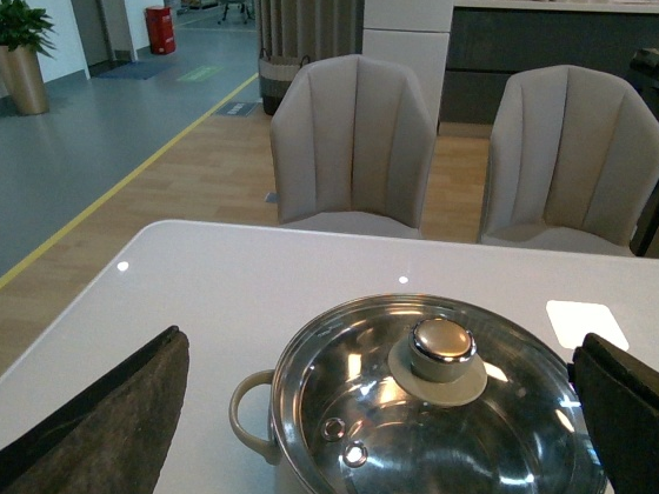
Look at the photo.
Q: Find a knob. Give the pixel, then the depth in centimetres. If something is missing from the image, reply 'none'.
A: (443, 344), 32 cm
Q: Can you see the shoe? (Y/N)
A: N.
